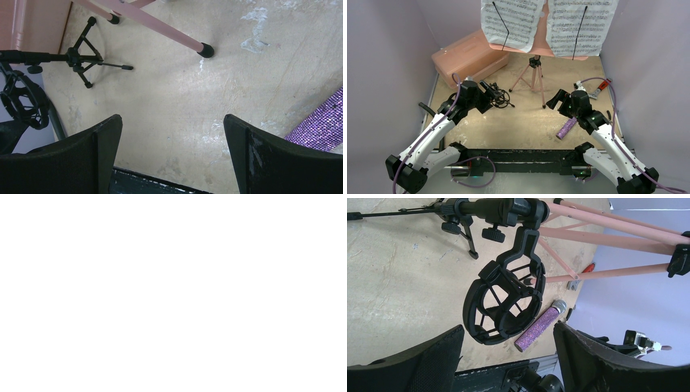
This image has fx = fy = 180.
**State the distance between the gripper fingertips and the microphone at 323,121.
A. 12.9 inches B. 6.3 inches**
B.

